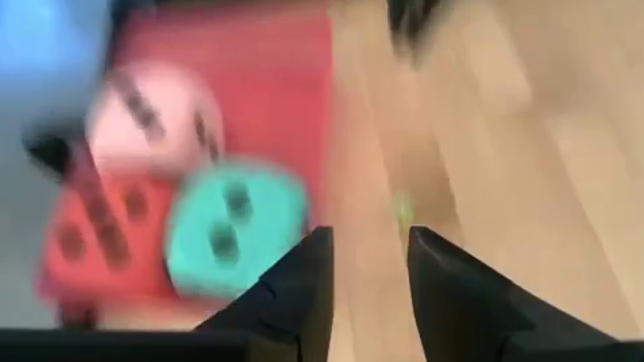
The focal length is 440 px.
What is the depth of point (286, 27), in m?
0.443
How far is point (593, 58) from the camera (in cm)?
38.1
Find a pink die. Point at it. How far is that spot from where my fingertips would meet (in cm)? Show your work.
Where the fingertips would meet: at (367, 244), depth: about 11.0 cm
Pink die: at (155, 124), depth: about 30.5 cm
Forward = object depth - fingertip depth = 30.5 - 11.0 = 19.5 cm
Right of the fingertips: about -12.9 cm
Down from the fingertips: about -4.9 cm
Total distance = sqrt(forward^2 + right^2 + down^2) = sqrt(19.5^2 + (-12.9)^2 + (-4.9)^2) = 23.9 cm
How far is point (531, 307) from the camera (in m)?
0.066
